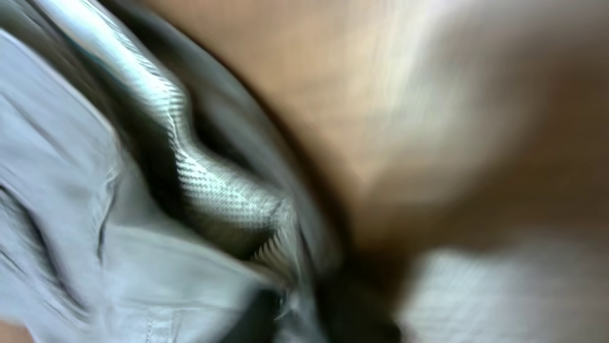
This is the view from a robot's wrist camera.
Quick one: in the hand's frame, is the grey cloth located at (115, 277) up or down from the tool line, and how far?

down by 5.4 cm

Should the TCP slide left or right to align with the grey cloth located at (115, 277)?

left

